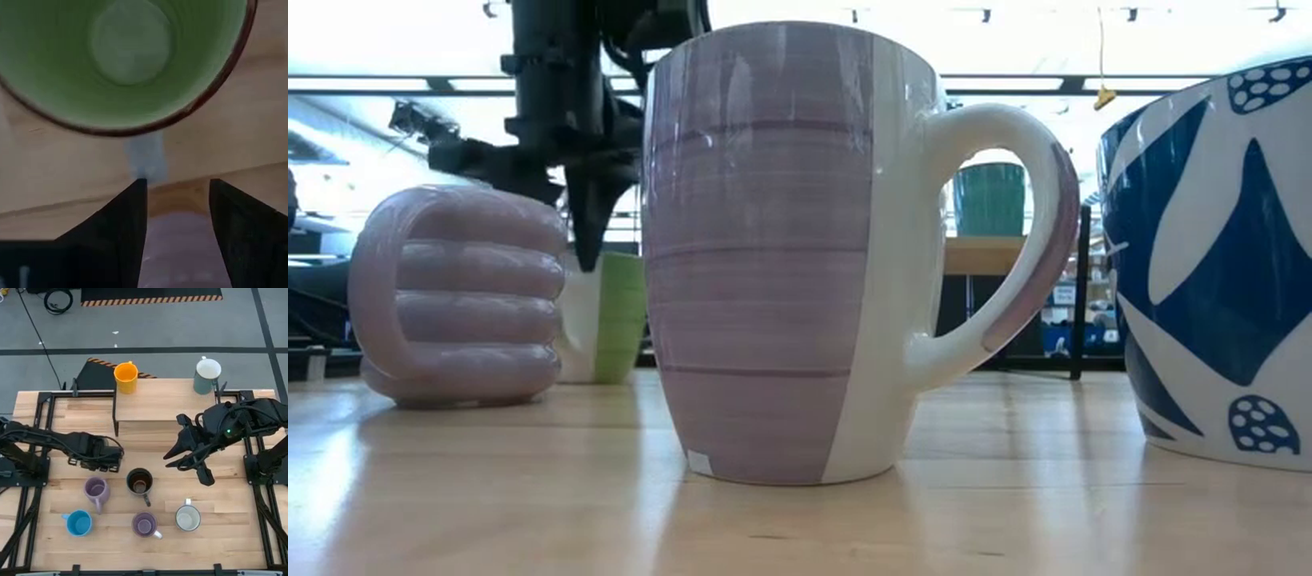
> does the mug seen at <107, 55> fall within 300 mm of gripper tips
Yes.
